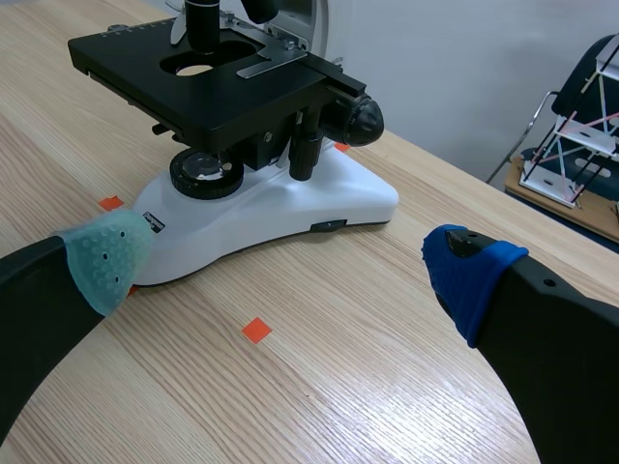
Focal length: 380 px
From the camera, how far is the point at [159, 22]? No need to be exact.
Roughly 11in.
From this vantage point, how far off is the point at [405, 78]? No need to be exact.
Roughly 53in.
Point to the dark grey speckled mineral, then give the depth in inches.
No dark grey speckled mineral in view.
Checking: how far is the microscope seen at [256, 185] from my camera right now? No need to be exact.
Roughly 14in.
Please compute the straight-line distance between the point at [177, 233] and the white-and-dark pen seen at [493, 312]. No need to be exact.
No white-and-dark pen in view.
